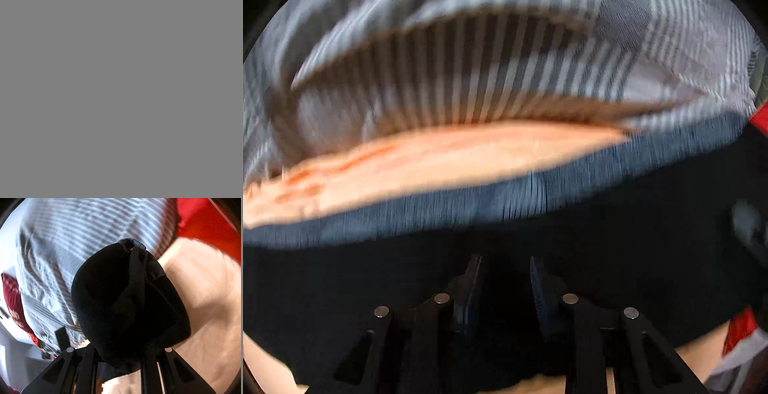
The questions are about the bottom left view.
Prompt: Which sits in front relative to the camera, the spot at (77, 342) or the spot at (169, 275)? Return JSON.
Response: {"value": "spot at (169, 275)"}

Prompt: How far off is the spot at (99, 334) from whoever took this picture in centimetres? Return JSON.
Response: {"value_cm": 6.2}

Prompt: How far is the spot at (101, 334) from me, looking through this camera in centimetres? Return JSON.
Response: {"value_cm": 6.2}

Prompt: For this image, determine the depth of the spot at (159, 258). I need it in centimetres. Return JSON.
Response: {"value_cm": 22.0}

Prompt: Need the farther of the spot at (197, 307) and the spot at (165, 353) from the camera. Return JSON.
Response: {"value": "spot at (197, 307)"}

Prompt: How long would a straight line from the spot at (77, 342) to the spot at (165, 353) be in centimetres? Return JSON.
Response: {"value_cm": 60.4}

